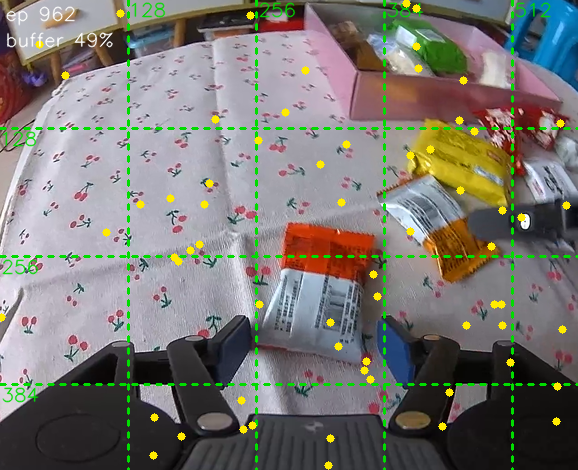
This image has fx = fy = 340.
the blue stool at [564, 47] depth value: 63.4 centimeters
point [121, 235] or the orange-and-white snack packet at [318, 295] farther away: point [121, 235]
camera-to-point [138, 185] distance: 21.8 centimeters
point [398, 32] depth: 32.6 centimeters
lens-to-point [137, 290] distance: 17.2 centimeters
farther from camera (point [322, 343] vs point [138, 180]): point [138, 180]
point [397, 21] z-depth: 32.9 centimeters
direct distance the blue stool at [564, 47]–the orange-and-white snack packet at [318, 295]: 112.0 centimeters
